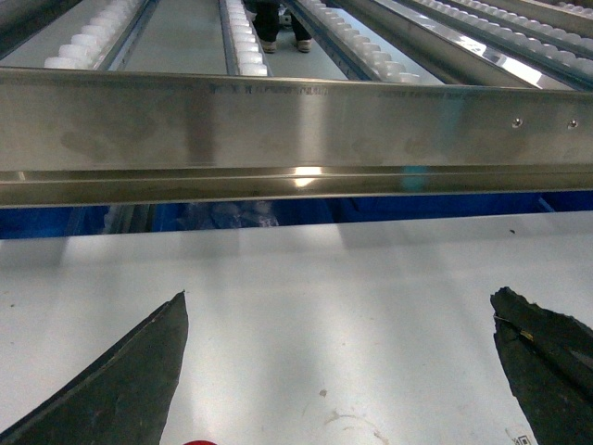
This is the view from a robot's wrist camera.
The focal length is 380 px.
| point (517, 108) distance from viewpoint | 292 mm. |
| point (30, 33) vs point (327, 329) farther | Point (30, 33). |
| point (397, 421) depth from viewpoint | 281 mm. |
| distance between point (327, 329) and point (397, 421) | 89 mm. |
